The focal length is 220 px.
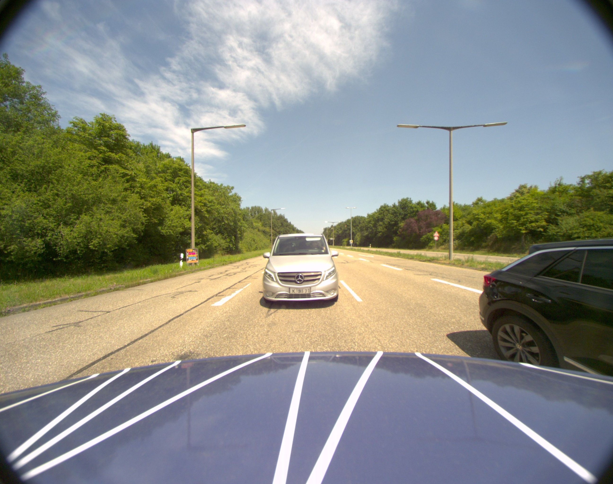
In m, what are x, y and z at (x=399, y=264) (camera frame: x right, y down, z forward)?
(6.40, 1.41, 14.99)

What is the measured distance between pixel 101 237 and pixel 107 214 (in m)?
2.65

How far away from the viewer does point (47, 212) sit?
29.7 ft

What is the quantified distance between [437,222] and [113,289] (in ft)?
162

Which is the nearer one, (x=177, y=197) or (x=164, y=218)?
(x=164, y=218)

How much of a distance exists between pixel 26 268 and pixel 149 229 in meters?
5.65

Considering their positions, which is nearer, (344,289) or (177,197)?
(344,289)

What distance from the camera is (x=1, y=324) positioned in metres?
4.78

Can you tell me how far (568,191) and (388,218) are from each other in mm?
32085

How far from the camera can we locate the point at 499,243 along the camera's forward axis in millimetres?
27838

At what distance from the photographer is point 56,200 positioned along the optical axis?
397 inches

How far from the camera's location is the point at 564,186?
28209 mm

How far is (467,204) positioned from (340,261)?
143ft

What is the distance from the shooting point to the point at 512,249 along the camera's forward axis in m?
25.3

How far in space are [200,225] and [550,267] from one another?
21132 mm

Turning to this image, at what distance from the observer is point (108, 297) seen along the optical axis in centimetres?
709

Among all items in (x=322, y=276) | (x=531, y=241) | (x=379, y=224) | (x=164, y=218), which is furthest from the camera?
(x=379, y=224)

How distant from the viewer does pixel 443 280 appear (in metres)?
8.86

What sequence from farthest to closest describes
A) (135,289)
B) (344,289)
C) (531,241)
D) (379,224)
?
(379,224), (531,241), (135,289), (344,289)

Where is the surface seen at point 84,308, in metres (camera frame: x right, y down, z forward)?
(-6.10, 1.75, 5.88)

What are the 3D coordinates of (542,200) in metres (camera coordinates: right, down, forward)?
(26.01, -4.90, 23.86)

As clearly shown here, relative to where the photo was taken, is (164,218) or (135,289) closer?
(135,289)

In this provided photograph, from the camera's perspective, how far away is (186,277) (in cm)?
1112
